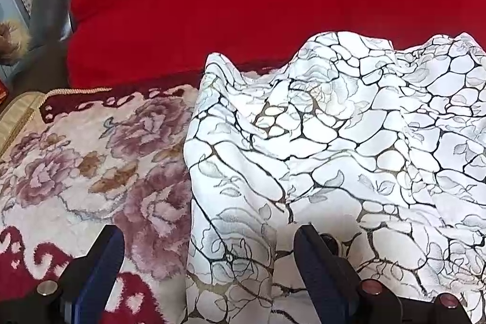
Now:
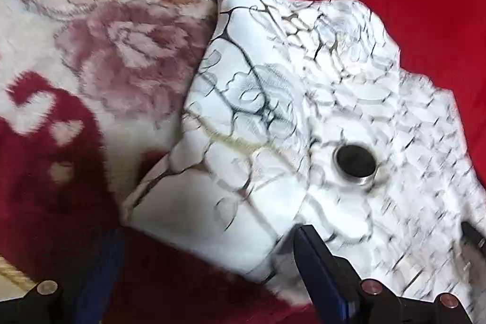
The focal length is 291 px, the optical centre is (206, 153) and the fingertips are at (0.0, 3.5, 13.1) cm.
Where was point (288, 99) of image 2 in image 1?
[240, 237]
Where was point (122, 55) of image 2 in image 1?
[155, 227]
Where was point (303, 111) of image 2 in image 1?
[262, 233]
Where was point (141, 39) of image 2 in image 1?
[163, 207]
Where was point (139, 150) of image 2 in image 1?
[182, 300]
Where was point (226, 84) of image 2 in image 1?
[201, 242]
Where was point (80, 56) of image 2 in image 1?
[128, 243]
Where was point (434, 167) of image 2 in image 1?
[473, 148]
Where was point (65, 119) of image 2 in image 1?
[133, 293]
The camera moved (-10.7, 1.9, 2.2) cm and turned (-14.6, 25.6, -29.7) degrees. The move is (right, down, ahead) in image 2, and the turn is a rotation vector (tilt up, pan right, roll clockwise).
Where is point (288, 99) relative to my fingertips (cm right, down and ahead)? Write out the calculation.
Same point in image 1: (240, 237)
Lens distortion: small
Without the rotation = (240, 237) rotated by (14.6, -25.6, 29.7) degrees = (83, 137)
Shift in x = 83 − 288 = -205 px
Pixels from centre = 83 − 206 = -123 px
Depth = (focal length × move right − pixels from centre × move ahead) / shift = (291 × (-10.7) − (-123) × 2.2) / (-205) = (-3113.7 − (-270.6)) / (-205) = -2843.1 / (-205) = 13.9 cm
Right of the camera ≈ 4.1 cm
Down from the camera ≈ -2.7 cm
From the fingertips = (right, down, depth) − fingertips = (4.1, -2.7, 13.9) − (0.0, 3.5, 13.1) = (4.1, -6.2, 0.8) cm
Between the fingers? no
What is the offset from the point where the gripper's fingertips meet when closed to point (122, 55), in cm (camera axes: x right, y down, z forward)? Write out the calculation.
Same point in image 1: (155, 227)
Lens distortion: small
Without the rotation = (155, 227) rotated by (14.6, -25.6, 29.7) degrees = (-12, 81)
Shift in x = -12 − 122 = -134 px
Pixels from centre = -12 − 206 = -218 px
Depth = (focal length × move right − pixels from centre × move ahead) / shift = (291 × (-10.7) − (-218) × 2.2) / (-134) = (-3113.7 − (-479.6)) / (-134) = -2634.1 / (-134) = 19.7 cm
Right of the camera ≈ -6.1 cm
Down from the camera ≈ -7.1 cm
From the fingertips = (right, down, depth) − fingertips = (-6.1, -7.1, 19.7) − (0.0, 3.5, 13.1) = (-6.1, -10.6, 6.6) cm
Between the fingers? no
